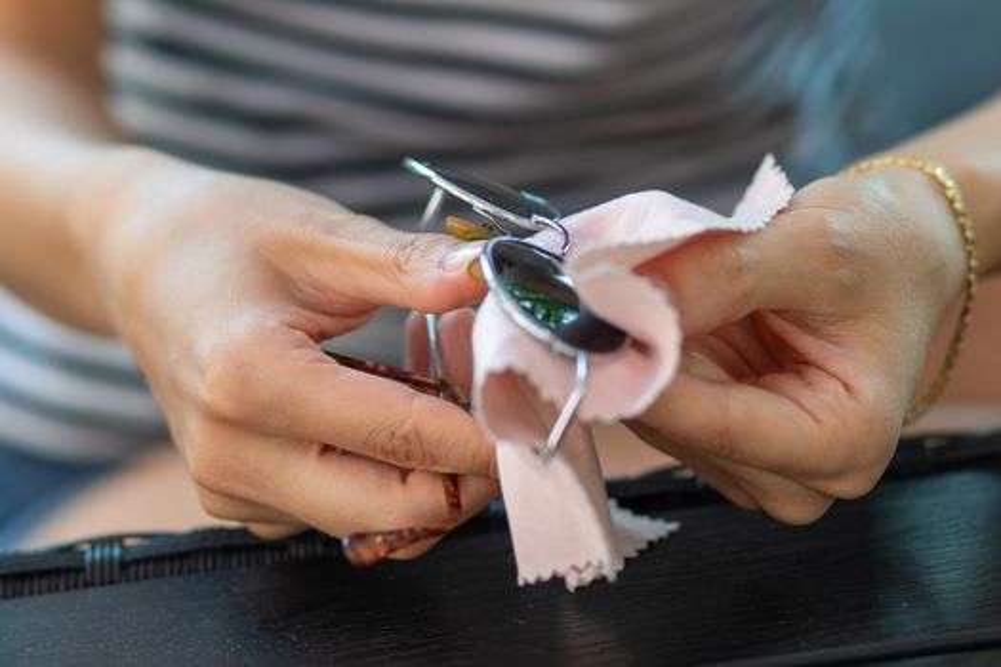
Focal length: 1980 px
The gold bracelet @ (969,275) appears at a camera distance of 647 mm.
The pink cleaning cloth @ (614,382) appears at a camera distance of 527 mm.
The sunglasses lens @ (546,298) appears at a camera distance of 544 mm.
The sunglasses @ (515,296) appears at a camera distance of 537 mm.
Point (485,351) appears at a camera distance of 528 mm.
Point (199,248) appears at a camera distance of 636 mm.
